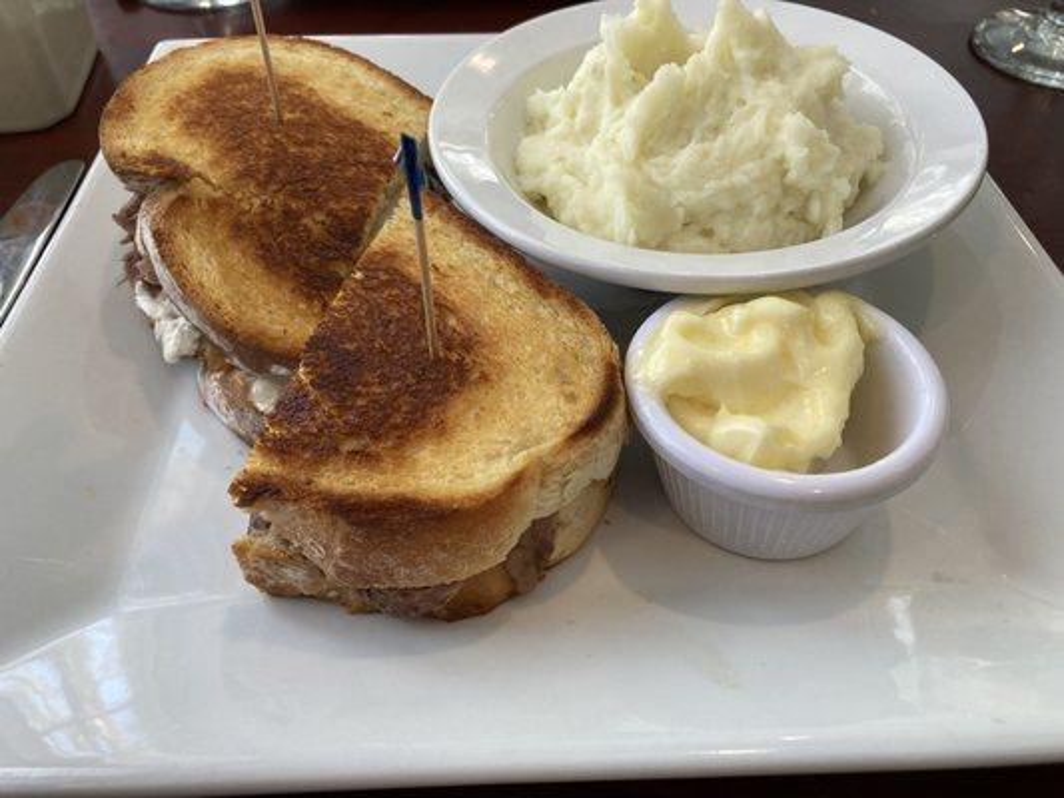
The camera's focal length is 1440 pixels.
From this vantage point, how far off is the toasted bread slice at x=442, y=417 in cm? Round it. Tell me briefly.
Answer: I'd say 33 cm.
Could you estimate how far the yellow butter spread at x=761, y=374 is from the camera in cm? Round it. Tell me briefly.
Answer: About 32 cm from the camera.
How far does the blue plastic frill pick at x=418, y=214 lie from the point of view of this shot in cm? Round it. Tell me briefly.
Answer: I'd say 31 cm.
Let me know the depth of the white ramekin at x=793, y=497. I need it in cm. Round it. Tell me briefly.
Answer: 31 cm or so.
